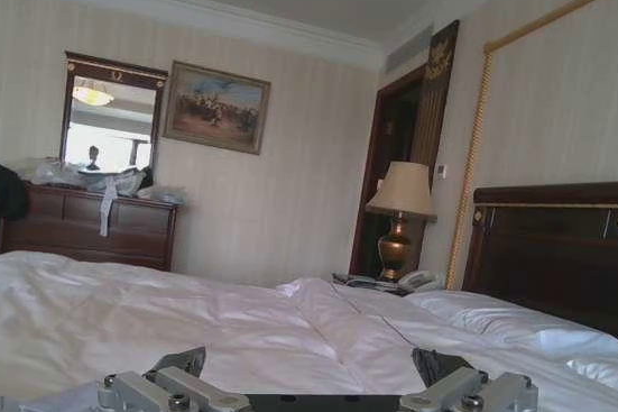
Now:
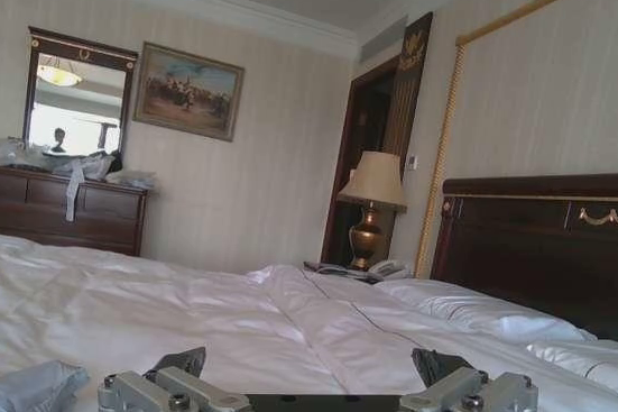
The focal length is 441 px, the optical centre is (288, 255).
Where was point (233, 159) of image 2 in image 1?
[261, 172]
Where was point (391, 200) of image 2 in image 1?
[421, 210]
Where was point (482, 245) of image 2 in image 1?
[516, 255]
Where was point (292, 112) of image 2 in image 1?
[318, 124]
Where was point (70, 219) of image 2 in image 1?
[103, 234]
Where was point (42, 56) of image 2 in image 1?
[77, 79]
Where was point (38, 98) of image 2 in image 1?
[74, 118]
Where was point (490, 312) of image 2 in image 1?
[526, 325]
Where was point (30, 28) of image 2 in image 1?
[67, 53]
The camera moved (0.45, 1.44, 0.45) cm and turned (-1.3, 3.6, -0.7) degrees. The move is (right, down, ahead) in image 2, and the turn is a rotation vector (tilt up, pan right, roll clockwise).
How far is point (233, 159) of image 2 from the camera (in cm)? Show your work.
Same point in image 1: (261, 172)
Lens distortion: small
With the camera's turn undone = (261, 172) rotated by (1.3, -3.6, 0.7) degrees = (234, 161)
Disparity in y = 161 - 159 = 2 px, too small to triangulate
Depth: about 374.0 cm
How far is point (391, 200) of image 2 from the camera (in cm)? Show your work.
Same point in image 1: (421, 210)
Lens distortion: small
With the camera's turn undone = (421, 210) rotated by (1.3, -3.6, 0.7) degrees = (392, 202)
Disparity in y = 202 - 200 = 2 px, too small to triangulate
Depth: about 255.4 cm
